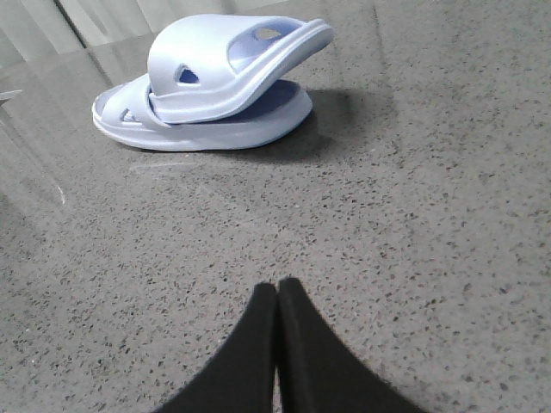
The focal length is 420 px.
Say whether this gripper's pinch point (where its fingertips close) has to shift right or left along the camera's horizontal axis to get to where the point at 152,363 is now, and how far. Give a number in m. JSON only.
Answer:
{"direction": "left", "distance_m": 0.063}

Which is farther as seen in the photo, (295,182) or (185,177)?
(185,177)

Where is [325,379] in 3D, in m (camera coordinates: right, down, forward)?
(0.008, 0.030, 0.069)

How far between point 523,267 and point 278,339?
0.135 metres

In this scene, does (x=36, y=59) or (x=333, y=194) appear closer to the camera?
(x=333, y=194)

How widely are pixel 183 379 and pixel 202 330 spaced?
25 millimetres

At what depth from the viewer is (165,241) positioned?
28.4 centimetres

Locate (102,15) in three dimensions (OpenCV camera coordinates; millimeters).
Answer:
(-353, -367, 854)

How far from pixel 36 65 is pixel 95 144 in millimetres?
710

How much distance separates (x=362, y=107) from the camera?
1.066 feet

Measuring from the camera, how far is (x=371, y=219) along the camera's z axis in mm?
231

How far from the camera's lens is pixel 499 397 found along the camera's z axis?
145mm

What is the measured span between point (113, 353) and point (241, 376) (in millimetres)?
181

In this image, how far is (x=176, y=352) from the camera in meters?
0.209

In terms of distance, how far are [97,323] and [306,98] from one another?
0.718 ft

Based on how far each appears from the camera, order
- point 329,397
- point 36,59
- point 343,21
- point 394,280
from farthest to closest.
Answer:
1. point 36,59
2. point 343,21
3. point 394,280
4. point 329,397

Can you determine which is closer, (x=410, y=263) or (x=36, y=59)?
(x=410, y=263)

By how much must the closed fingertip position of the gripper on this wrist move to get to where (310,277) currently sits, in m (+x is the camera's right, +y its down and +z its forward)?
(0.015, 0.009, 0.098)

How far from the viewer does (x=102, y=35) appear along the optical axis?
2.978ft

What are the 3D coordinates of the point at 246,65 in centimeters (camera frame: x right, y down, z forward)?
(-2.0, -8.2, 26.4)

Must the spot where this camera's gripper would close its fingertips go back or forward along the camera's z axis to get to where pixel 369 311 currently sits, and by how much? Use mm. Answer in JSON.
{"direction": "forward", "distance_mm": 71}

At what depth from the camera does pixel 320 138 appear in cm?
31.3

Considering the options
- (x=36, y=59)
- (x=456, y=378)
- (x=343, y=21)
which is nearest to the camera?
(x=456, y=378)

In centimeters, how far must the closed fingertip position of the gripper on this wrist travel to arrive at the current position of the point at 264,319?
2.7

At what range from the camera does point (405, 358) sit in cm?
16.7

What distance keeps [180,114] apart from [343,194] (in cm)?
15.3

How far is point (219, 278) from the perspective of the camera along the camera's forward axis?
23.8 cm
